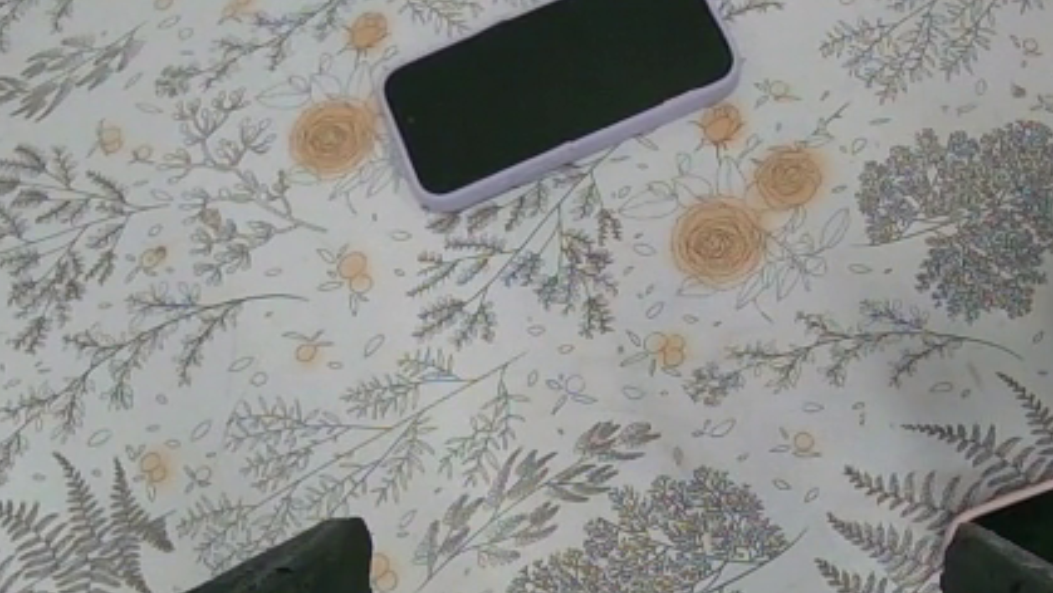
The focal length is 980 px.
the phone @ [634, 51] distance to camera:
42.6 cm
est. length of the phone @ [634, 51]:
15.0 cm
